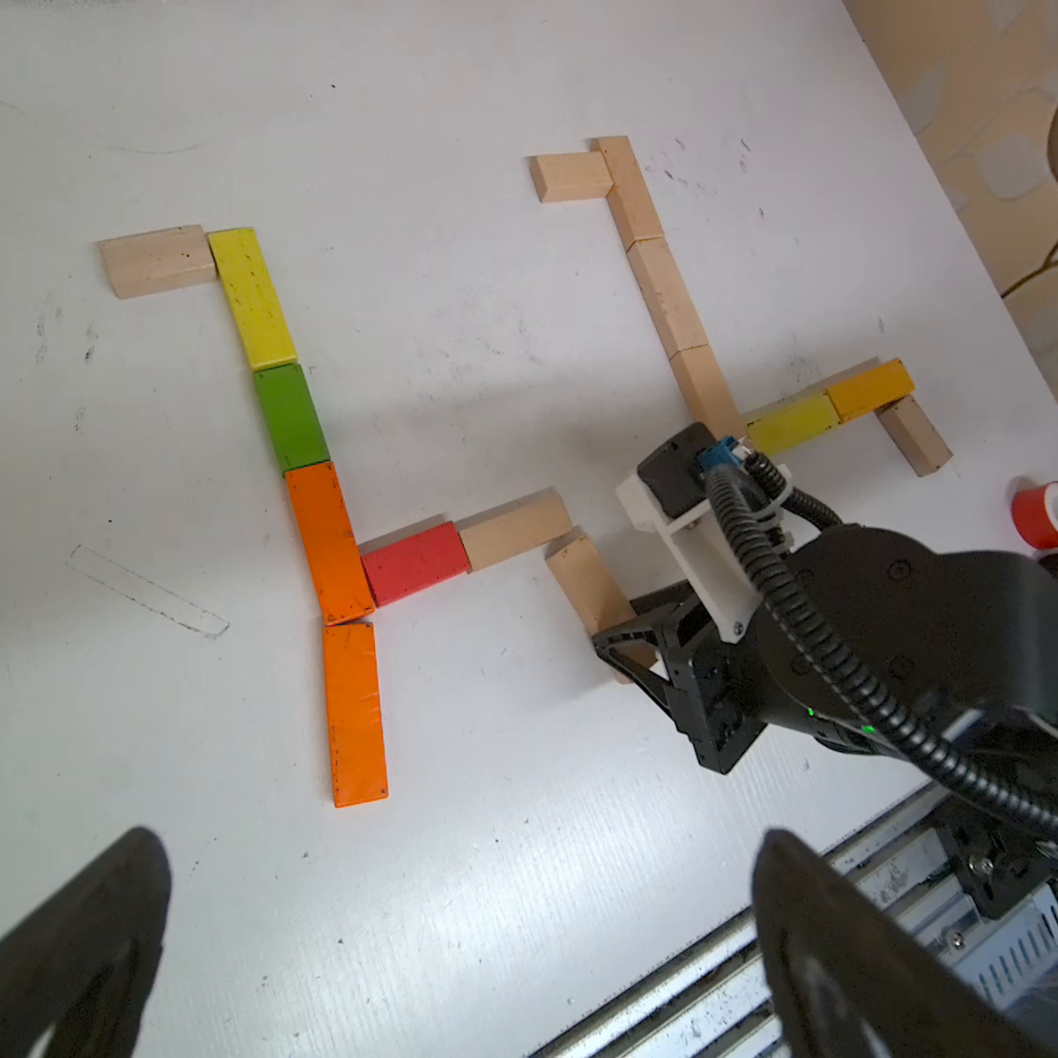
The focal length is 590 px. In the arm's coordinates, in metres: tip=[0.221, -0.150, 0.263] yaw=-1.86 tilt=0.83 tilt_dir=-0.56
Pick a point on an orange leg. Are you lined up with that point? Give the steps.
Orange leg: pixel (356, 716)
Spot straight below the gripper: (339, 775)
Offset right in the picture ~ 0.007 m
Offset up in the picture ~ 0.028 m
Picture right, in the arm's axes = (cos(yaw), sin(yaw)) = (cos(-1.86), sin(-1.86)) = (-0.285, -0.958)
Picture up, in the arm's axes = (-sin(yaw), cos(yaw)) = (0.958, -0.285)
Move = offset right * picture right + offset up * picture up = 0.007 * (-0.285, -0.958) + 0.028 * (0.958, -0.285) = (0.025, -0.015) m
Target = tip + move = (0.221, -0.150) + (0.025, -0.015) = (0.246, -0.165) m
Length of the move = sqrt(0.025**2 + (-0.015)**2) = 0.029 m
Lined up (within 0.02 m)? 0.029 >= 0.02, so no
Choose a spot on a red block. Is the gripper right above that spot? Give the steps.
Red block: pixel (413, 562)
Spot straight below the gripper: (339, 775)
Offset right in the picture ~ 0.036 m
Offset up in the picture ~ 0.110 m
Picture right, in the arm's axes = (cos(yaw), sin(yaw)) = (cos(-1.86), sin(-1.86)) = (-0.285, -0.958)
Picture up, in the arm's axes = (-sin(yaw), cos(yaw)) = (0.958, -0.285)
Move = offset right * picture right + offset up * picture up = 0.036 * (-0.285, -0.958) + 0.110 * (0.958, -0.285) = (0.095, -0.066) m
Target = tip + move = (0.221, -0.150) + (0.095, -0.066) = (0.316, -0.216) m
Length of the move = sqrt(0.095**2 + (-0.066)**2) = 0.116 m
Lined up (within 0.02 m)? 0.116 >= 0.02, so no
